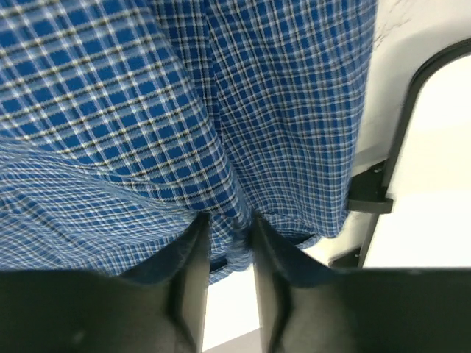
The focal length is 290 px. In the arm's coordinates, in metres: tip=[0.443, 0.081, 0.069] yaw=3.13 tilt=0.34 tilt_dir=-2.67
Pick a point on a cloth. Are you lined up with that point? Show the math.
Cloth: at (151, 113)
Spot straight below the gripper: (230, 217)
Error right in the image ≈ -0.028 m
Error up in the image ≈ 0.060 m
Image right, in the arm's axes = (cos(yaw), sin(yaw)) = (cos(3.13), sin(3.13)) = (-1.000, 0.012)
Image up, in the arm's axes = (-sin(yaw), cos(yaw)) = (-0.012, -1.000)
Move = error right · image right + error up · image up = -0.028 · (-1.000, 0.012) + 0.060 · (-0.012, -1.000) = (0.027, -0.060) m
Target = tip + move = (0.443, 0.081) + (0.027, -0.060) = (0.470, 0.021) m
Length of the move = √(0.027² + (-0.060)²) = 0.066 m
Lined up (within 0.02 m)? 0.066 ≥ 0.02, so no
